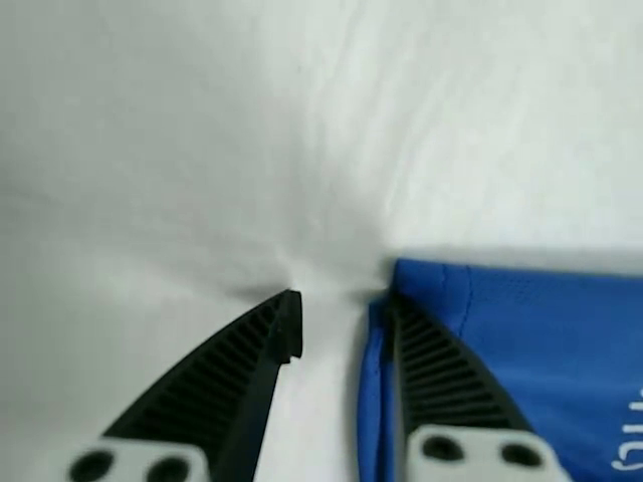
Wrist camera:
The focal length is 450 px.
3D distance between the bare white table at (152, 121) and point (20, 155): 0.034m.
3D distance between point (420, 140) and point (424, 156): 0.004m.
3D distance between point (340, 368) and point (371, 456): 0.032m.
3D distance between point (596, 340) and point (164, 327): 0.122m.
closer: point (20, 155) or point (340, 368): Point (20, 155).
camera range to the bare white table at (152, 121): 0.107m.
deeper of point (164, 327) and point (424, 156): Point (164, 327).
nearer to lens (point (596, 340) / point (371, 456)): Point (596, 340).
